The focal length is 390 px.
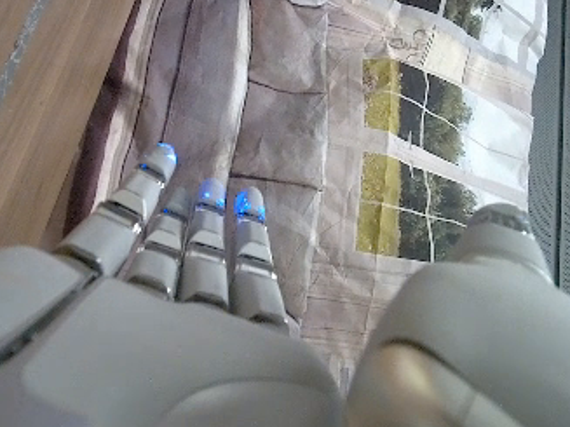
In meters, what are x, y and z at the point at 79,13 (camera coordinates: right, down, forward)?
(-0.208, -0.186, 0.371)

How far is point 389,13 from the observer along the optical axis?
807 millimetres

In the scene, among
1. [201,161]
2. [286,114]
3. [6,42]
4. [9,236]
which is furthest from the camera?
[286,114]

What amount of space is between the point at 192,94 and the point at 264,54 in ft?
0.511

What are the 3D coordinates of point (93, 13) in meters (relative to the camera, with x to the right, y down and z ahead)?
(-0.216, -0.208, 0.415)

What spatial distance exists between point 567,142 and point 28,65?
1864mm

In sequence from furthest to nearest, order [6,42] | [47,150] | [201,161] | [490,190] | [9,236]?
[490,190] > [201,161] > [47,150] > [9,236] > [6,42]

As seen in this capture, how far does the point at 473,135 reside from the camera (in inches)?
31.44

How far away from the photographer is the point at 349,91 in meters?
0.690

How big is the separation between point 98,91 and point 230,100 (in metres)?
0.208

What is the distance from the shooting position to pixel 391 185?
0.643 metres

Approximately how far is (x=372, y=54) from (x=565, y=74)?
1445 millimetres

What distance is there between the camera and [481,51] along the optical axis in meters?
0.876

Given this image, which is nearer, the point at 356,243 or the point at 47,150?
the point at 47,150

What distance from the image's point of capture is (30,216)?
41.2cm

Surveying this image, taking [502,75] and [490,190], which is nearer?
[490,190]

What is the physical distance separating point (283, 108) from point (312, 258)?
0.809 ft

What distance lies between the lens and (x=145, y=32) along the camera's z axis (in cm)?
60.6

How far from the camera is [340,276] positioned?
607 millimetres

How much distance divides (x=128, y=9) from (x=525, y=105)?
2.692 ft

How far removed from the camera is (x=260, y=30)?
69.7cm

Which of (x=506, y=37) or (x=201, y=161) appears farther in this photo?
(x=506, y=37)

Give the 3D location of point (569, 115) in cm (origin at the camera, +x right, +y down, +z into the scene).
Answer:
(110.5, -35.6, 166.7)
